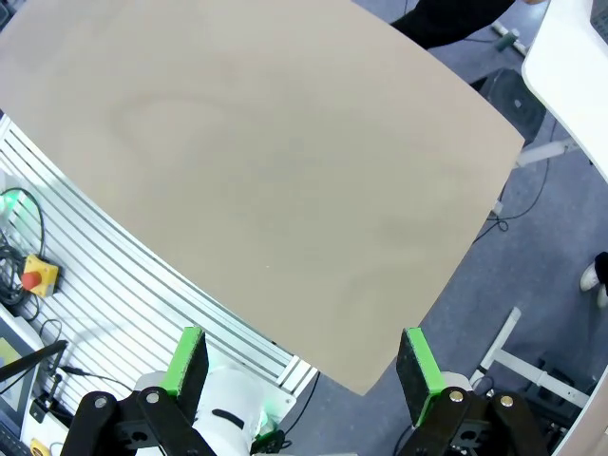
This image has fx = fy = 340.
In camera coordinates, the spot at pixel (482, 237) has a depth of 1.49 m.
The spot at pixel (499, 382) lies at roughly 1.48 m from the camera.
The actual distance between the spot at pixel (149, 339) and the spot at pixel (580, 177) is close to 2.23 m.
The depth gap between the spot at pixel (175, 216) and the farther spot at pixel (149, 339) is 0.13 m.
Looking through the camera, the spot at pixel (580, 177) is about 1.55 m away.
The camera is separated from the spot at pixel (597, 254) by 1.55 m.
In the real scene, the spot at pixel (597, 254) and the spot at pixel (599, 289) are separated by 0.23 m, point to point.
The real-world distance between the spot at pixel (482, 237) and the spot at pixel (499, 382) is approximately 0.78 m.
